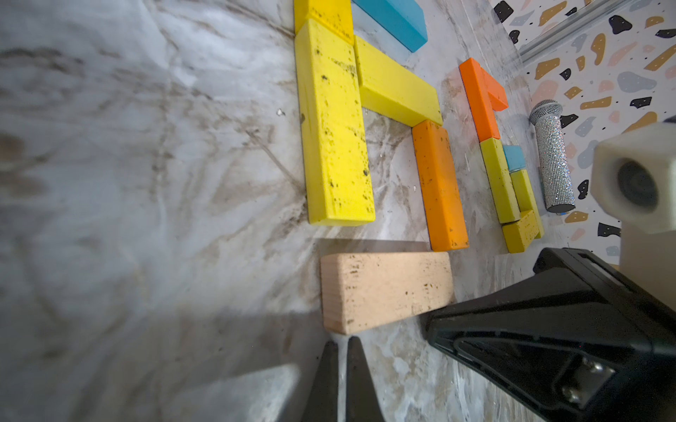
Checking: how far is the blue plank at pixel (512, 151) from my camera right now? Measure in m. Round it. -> 0.30
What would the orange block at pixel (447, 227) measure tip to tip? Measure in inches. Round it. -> 3
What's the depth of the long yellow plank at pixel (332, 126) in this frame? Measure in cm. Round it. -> 10
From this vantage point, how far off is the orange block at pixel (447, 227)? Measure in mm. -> 157
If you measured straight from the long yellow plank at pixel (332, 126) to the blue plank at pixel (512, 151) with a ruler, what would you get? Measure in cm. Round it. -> 31
